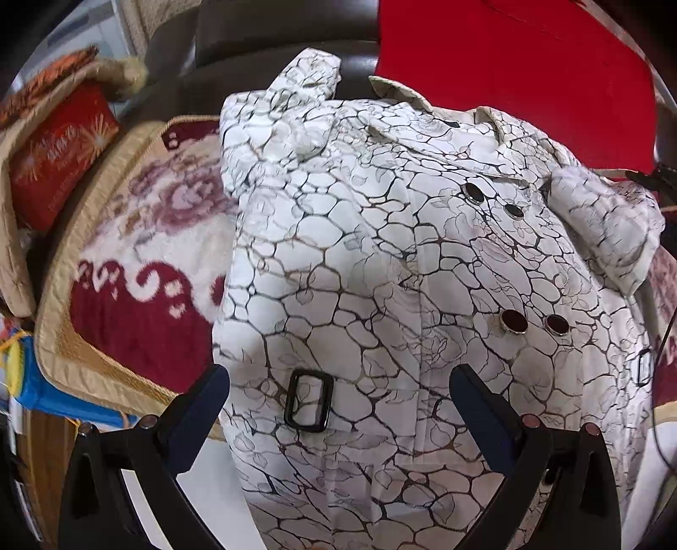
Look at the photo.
camera depth of the black belt buckle at <308, 400>: 158 millimetres
camera range to the coat at <360, 262>: 198 millimetres
